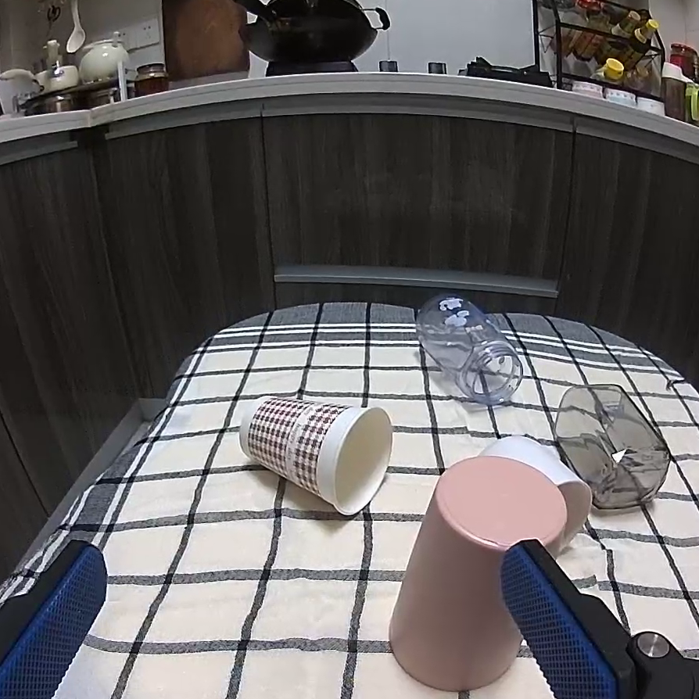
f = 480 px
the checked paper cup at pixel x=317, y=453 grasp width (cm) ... 6.0
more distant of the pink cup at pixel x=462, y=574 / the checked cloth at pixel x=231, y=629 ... checked cloth
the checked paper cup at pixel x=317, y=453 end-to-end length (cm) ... 10.6
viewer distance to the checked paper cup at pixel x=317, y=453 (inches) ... 11.8
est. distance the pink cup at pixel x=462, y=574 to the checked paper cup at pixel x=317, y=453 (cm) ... 14.2
